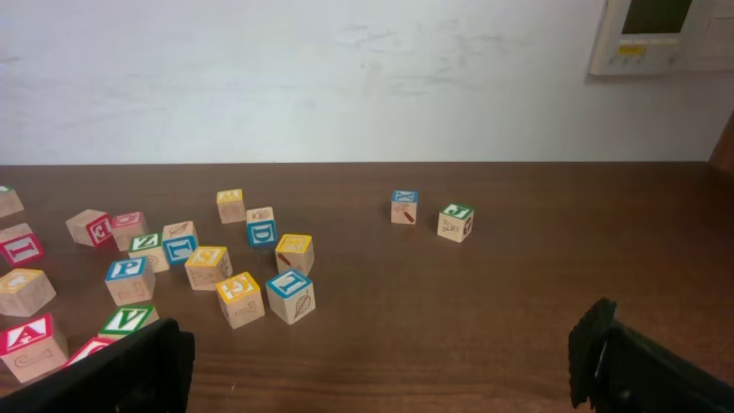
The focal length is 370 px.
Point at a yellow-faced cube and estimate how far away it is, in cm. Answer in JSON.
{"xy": [241, 296], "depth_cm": 31.2}
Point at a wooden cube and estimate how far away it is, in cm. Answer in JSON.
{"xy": [291, 297], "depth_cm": 31.2}
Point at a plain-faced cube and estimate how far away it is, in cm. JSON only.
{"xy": [131, 277], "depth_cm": 33.6}
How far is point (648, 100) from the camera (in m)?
0.576
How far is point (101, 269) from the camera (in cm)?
39.3
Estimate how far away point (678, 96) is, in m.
0.572
